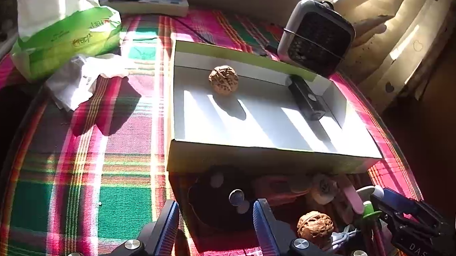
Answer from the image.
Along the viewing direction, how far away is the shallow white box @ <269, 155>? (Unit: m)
0.143 m
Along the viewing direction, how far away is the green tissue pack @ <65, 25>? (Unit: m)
0.160 m
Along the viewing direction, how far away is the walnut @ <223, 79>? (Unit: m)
0.197 m
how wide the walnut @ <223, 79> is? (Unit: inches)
1.1 in
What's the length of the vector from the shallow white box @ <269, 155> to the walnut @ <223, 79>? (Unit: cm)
9.7 cm
